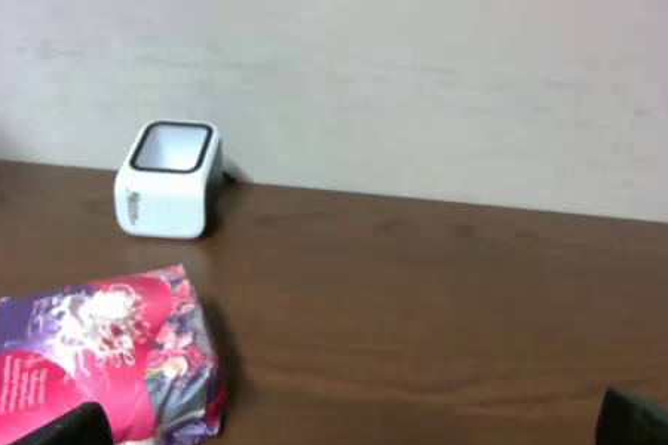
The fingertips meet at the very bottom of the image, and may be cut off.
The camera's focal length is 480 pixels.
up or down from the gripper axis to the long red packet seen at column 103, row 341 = Down.
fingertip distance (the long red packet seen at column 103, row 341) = 21.0 cm.
